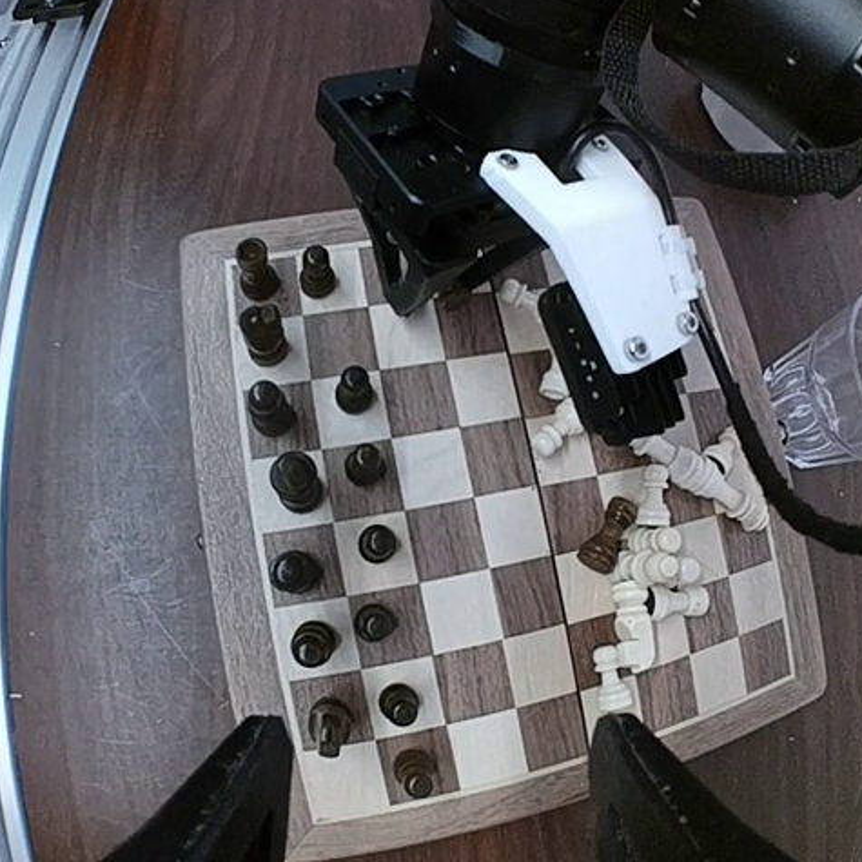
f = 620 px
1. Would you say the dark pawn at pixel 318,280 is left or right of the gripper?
Left.
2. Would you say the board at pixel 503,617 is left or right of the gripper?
Right.
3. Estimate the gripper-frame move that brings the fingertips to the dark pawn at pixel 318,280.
5.1 cm to the left, then 3.9 cm up, then 19.9 cm forward.
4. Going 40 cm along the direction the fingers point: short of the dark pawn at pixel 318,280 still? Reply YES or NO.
NO.
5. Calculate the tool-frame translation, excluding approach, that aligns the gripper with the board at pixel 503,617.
2.8 cm to the right, then 8.6 cm down.
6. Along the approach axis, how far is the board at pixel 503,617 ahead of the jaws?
13.1 cm.
